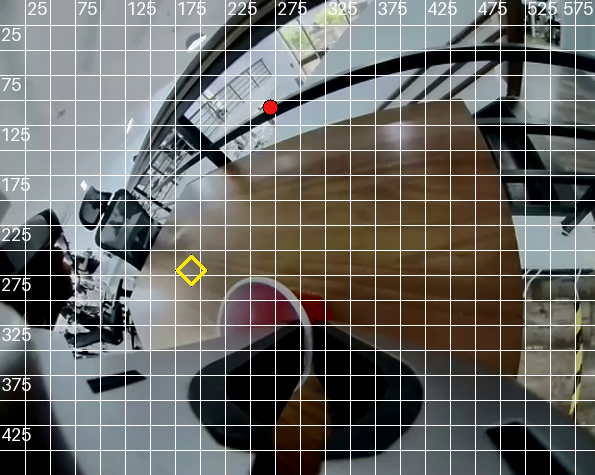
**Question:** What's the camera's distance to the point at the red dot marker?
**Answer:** The z-distance from the camera to the point at the red dot marker is 0.43 m.

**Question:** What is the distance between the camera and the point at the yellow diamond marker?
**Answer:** The distance between the lens and the point at the yellow diamond marker is 0.38 m.

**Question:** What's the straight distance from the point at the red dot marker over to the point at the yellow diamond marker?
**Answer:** Straight-line distance, the point at the red dot marker to the point at the yellow diamond marker: 0.46 m.

